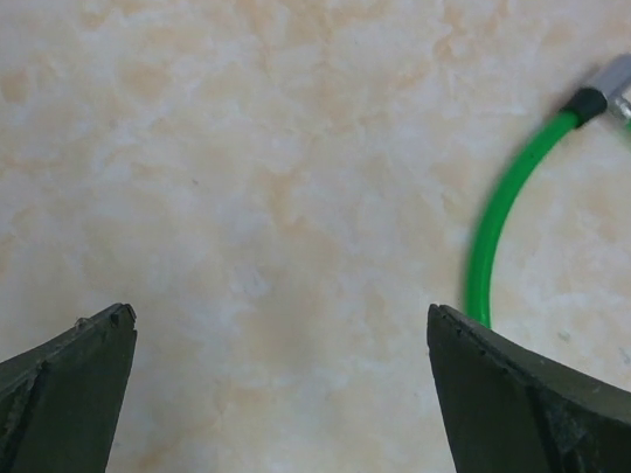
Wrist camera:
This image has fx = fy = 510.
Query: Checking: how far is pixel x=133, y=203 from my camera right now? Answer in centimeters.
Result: 27.4 cm from the camera.
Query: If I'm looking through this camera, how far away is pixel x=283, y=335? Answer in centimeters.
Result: I'd estimate 26.9 cm.
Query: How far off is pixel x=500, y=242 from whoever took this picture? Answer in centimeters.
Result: It's roughly 30.5 cm from the lens.
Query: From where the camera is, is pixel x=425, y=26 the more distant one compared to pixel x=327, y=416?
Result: yes
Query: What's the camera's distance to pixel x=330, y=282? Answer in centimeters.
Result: The depth is 28.1 cm.
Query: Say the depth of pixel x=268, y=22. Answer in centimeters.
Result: Estimated at 31.7 cm.
